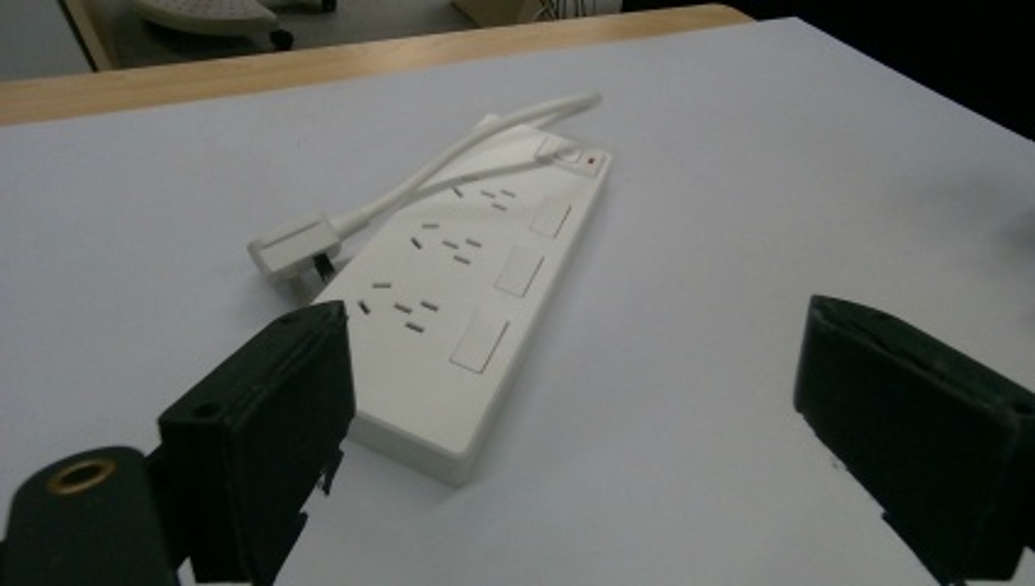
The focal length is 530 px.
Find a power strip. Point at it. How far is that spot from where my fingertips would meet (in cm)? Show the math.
Where the fingertips would meet: pixel (565, 323), depth ≈ 11.2 cm
Power strip: pixel (443, 286), depth ≈ 23.1 cm
Forward = object depth - fingertip depth = 23.1 - 11.2 = 11.9 cm
Right of the fingertips ≈ -4.2 cm
Down from the fingertips ≈ -0.9 cm
Distance = sqrt(forward^2 + right^2 + down^2) = sqrt(11.9^2 + (-4.2)^2 + (-0.9)^2) = 12.7 cm
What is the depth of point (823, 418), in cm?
8.5
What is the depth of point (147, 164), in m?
0.29
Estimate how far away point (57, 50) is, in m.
1.12
